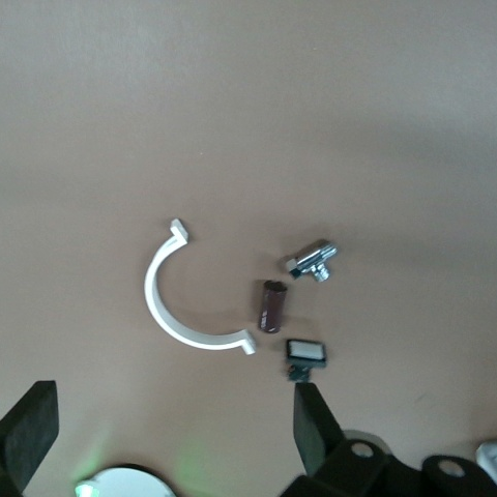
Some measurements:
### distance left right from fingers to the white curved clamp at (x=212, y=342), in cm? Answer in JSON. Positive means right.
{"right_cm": 2.5}

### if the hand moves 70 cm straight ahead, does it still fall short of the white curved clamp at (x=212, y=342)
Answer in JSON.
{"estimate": false}

